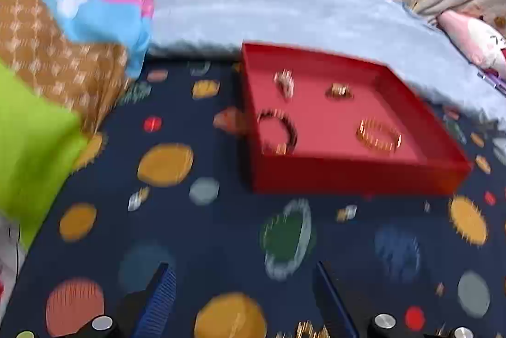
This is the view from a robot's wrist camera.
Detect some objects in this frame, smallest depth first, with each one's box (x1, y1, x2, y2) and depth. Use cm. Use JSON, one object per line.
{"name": "gold ring", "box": [356, 119, 402, 153], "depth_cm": 31.0}
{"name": "gold ring", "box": [326, 83, 353, 99], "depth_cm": 36.6}
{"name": "red box", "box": [243, 42, 471, 195], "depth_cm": 37.1}

